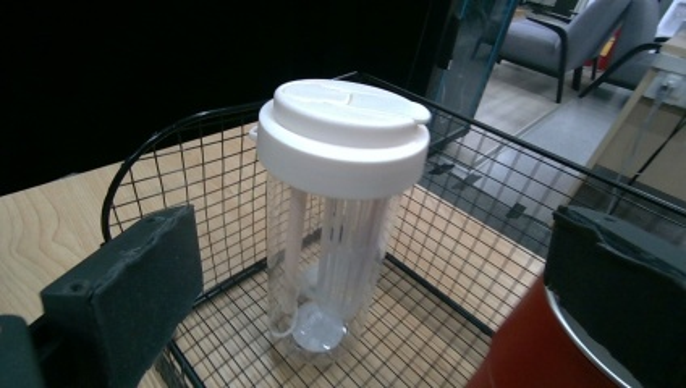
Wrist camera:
Depth to the cup located at (335, 185), please.
Answer: Approximately 14.8 cm.
Estimate the distance between the camera and the red can located at (525, 358).
Answer: Estimated at 15.9 cm.
Please compute the straight-line distance between the red can located at (525, 358) and the point at (630, 50).
Answer: approx 357.4 cm
Could you estimate how far the point at (528, 86) is from the camera?
Answer: It's roughly 293.9 cm from the lens.
Estimate how far from the lens the point at (353, 304) is.
Answer: I'd say 20.7 cm.
Work out whether the point at (285, 261) or the point at (497, 28) is the more distant one.
Answer: The farther one is the point at (497, 28).
Find the distance between the point at (630, 50) and the camera.
Answer: It's roughly 273.5 cm from the lens.
At what distance from the camera does the point at (47, 214) appear?
Answer: 33.6 cm or so.
